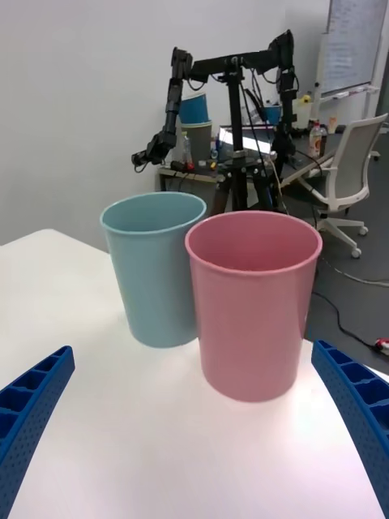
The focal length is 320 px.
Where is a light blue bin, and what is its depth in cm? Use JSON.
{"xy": [150, 260], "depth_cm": 44.9}
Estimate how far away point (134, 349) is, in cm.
54.5
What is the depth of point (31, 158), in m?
1.39
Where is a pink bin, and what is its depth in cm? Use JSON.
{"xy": [253, 289], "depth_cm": 33.4}
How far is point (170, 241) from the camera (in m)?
0.44
